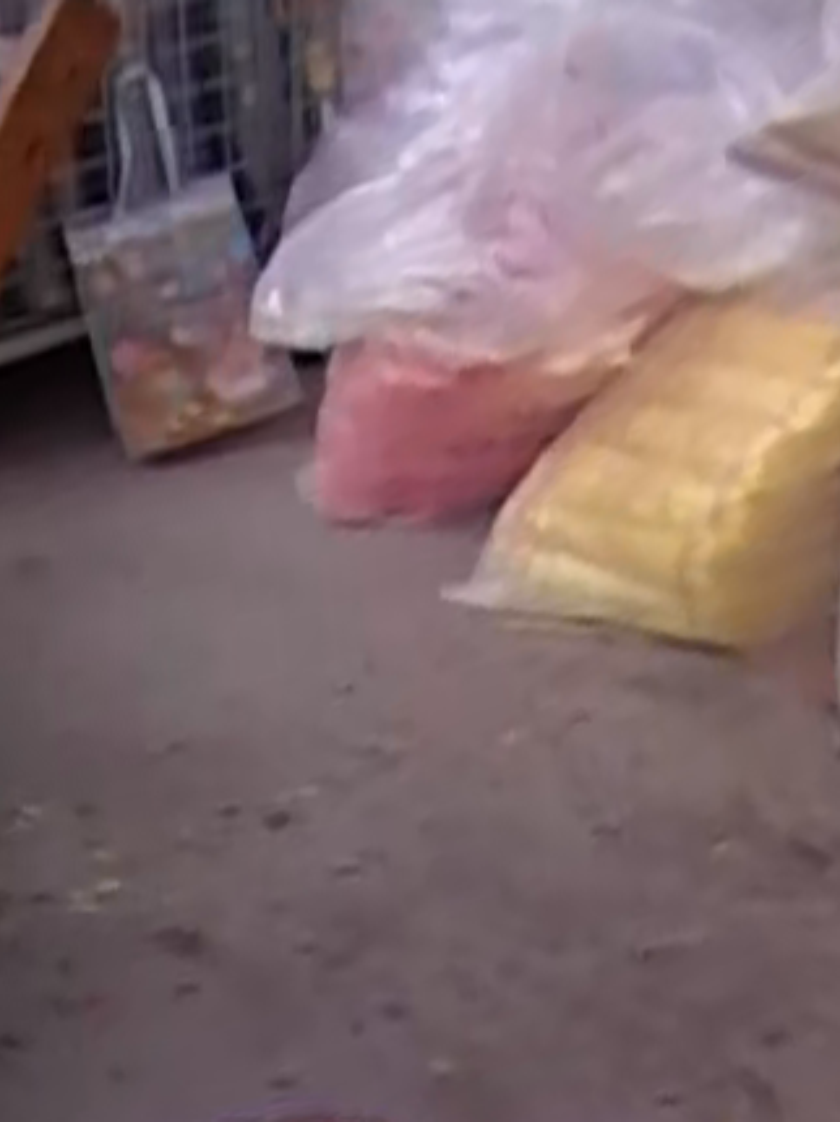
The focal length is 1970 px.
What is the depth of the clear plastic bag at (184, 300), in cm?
189.7
